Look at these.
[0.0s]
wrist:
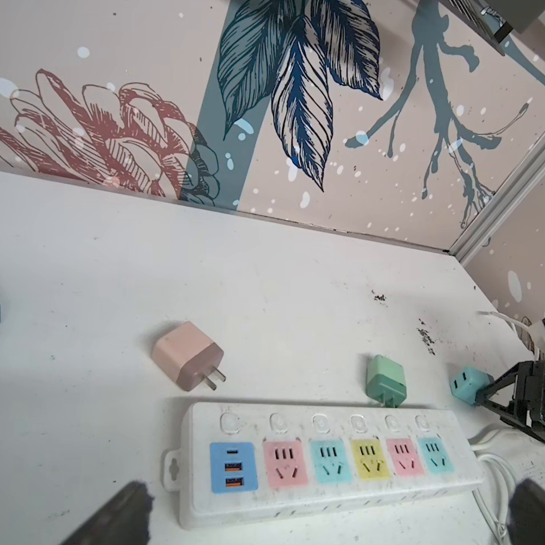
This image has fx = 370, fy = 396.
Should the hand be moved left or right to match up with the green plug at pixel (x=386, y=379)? Right
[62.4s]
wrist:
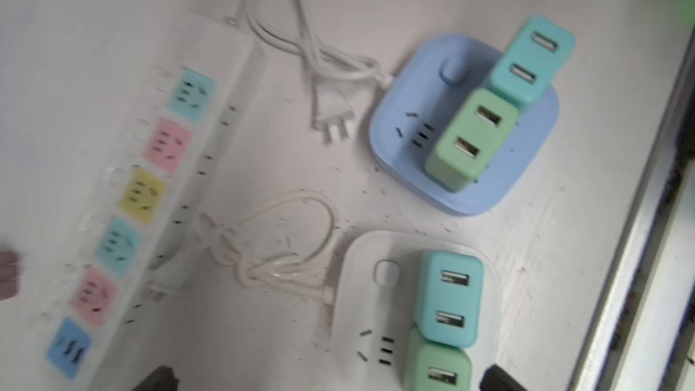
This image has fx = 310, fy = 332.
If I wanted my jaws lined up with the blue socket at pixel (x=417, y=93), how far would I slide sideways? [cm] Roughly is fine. 6 cm right
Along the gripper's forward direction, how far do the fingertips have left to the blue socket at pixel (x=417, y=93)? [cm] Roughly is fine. Roughly 16 cm
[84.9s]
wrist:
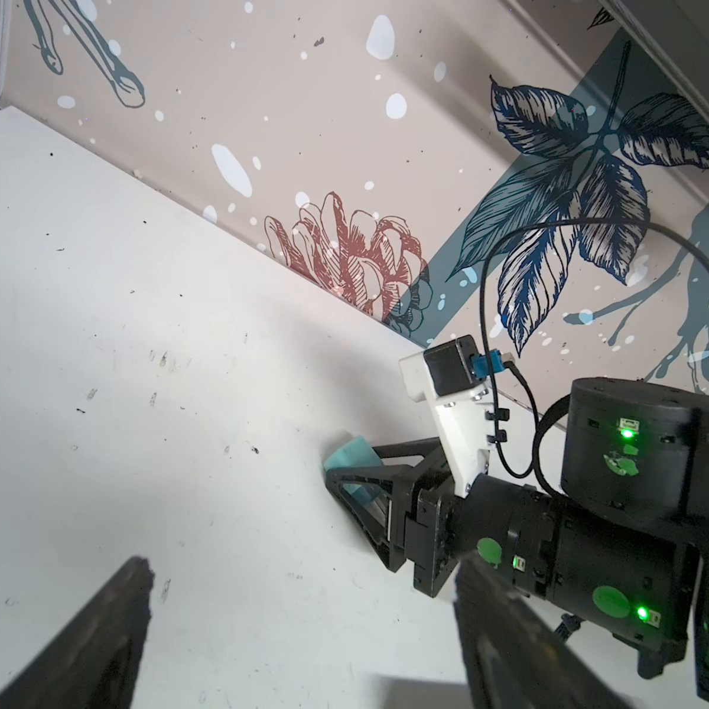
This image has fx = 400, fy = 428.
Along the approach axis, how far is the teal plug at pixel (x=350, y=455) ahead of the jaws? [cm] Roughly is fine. Roughly 19 cm
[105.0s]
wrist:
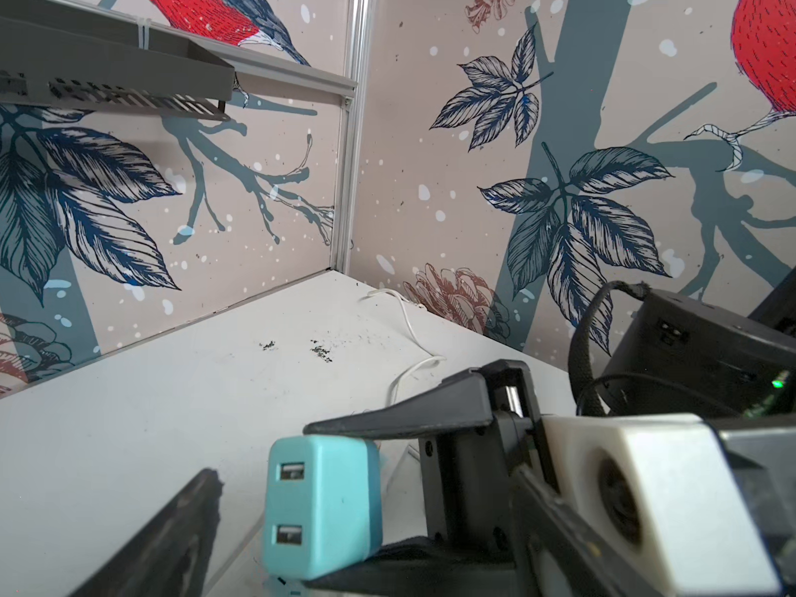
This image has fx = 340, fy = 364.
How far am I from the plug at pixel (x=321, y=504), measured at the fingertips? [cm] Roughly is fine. Roughly 3 cm
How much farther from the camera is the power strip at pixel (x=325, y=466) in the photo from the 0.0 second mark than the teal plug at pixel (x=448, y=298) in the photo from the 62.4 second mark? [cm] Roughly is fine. 16 cm
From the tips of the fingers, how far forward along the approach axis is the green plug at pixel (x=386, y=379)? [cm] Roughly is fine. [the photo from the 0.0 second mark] Roughly 27 cm
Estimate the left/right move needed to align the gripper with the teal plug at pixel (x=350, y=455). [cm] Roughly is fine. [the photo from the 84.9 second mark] 4 cm right
